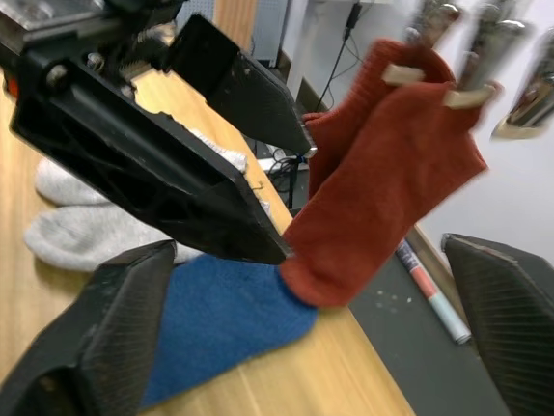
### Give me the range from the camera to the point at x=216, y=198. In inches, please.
about 3.7 inches

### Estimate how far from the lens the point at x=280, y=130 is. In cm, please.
about 18.0 centimeters

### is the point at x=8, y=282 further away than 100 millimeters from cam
yes

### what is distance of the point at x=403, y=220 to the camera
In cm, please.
about 25.3 centimeters

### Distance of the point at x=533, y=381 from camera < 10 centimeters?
yes

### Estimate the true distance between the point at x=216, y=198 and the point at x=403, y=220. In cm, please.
about 18.8 centimeters

